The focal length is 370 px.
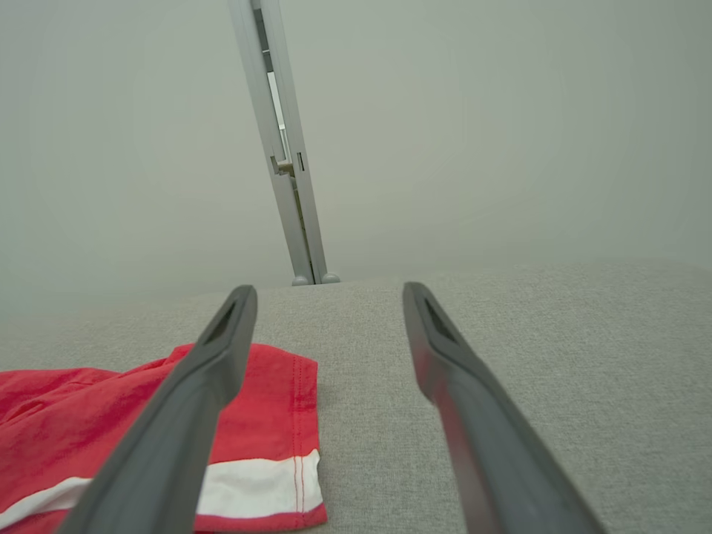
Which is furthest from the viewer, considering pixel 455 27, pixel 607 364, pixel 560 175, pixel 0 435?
pixel 560 175

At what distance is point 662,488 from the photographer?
212mm

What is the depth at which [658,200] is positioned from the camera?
69.4 centimetres

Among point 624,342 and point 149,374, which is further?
point 624,342

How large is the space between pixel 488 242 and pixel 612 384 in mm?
496

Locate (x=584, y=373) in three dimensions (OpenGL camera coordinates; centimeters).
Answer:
(17.5, -8.2, -29.7)

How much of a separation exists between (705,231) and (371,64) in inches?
26.70

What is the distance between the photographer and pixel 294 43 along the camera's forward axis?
0.618 m

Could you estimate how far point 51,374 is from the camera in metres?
0.300

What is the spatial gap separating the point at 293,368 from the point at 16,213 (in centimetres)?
95.7

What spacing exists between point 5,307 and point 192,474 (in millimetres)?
1310

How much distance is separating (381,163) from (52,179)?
736mm

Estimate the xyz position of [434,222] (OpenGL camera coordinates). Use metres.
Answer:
(0.155, 0.089, -0.743)

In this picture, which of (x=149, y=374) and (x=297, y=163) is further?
(x=297, y=163)

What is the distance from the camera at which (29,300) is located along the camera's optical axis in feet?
3.007

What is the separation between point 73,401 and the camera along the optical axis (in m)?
0.243

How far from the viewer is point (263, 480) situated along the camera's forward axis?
0.731 ft

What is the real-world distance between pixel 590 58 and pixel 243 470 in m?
0.742

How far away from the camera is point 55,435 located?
0.762ft

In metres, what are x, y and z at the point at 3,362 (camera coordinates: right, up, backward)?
(-0.444, -0.121, -0.409)

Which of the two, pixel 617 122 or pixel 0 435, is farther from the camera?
pixel 617 122

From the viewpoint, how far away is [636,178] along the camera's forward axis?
2.233 feet

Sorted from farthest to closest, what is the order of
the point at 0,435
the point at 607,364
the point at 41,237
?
the point at 41,237 > the point at 607,364 > the point at 0,435
